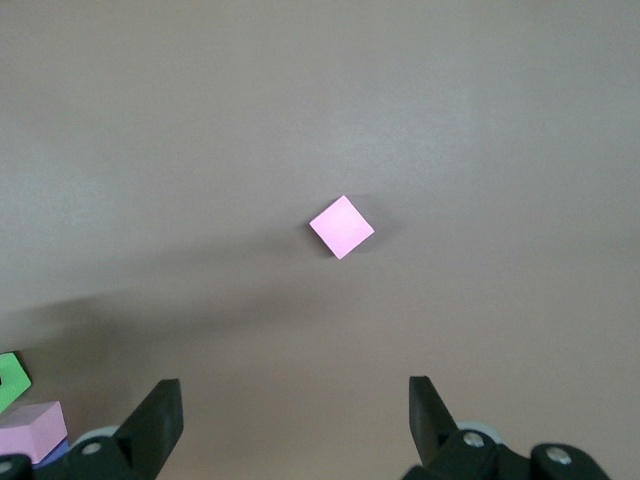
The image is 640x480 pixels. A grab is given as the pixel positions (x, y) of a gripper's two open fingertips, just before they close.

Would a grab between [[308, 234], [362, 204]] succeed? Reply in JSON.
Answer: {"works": true}

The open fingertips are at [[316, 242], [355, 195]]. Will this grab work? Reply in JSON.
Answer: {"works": true}

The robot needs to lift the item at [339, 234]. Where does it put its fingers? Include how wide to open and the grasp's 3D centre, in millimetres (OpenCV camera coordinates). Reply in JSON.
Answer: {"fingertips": [[318, 243], [363, 206]], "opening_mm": 80, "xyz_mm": [25, -22, 534]}

